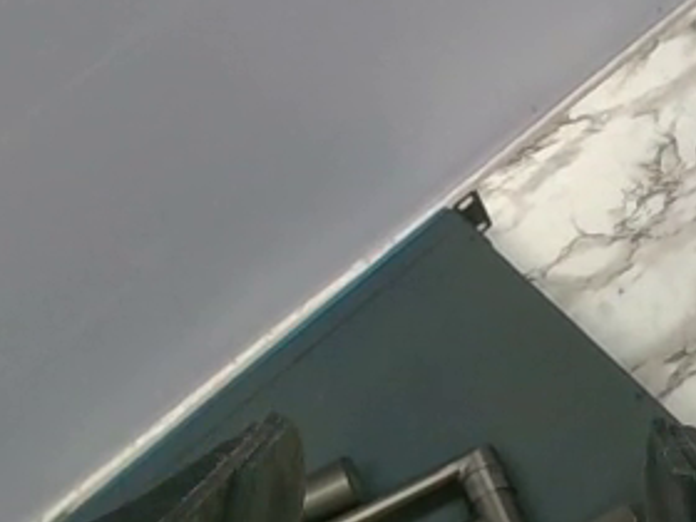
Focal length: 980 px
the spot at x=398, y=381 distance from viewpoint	58 cm
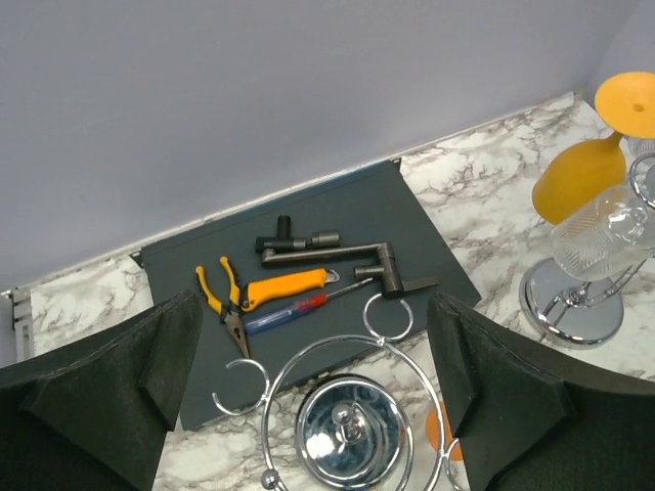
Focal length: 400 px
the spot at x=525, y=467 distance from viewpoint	8 cm
